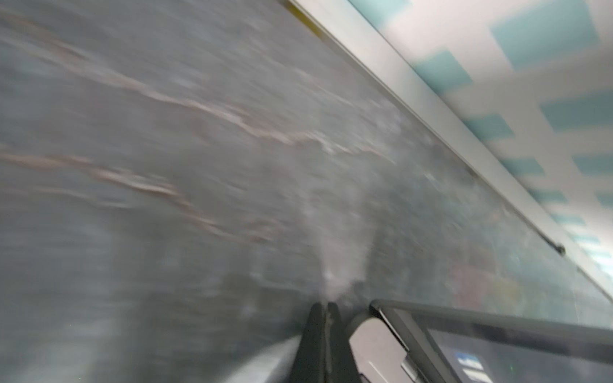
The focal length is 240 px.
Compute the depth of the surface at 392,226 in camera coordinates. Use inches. 4.4
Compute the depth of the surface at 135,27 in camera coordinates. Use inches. 2.6
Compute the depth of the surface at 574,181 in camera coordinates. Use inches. 6.6
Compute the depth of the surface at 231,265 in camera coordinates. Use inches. 3.2
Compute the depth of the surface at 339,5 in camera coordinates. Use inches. 4.0
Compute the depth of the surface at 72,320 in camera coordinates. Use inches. 2.6
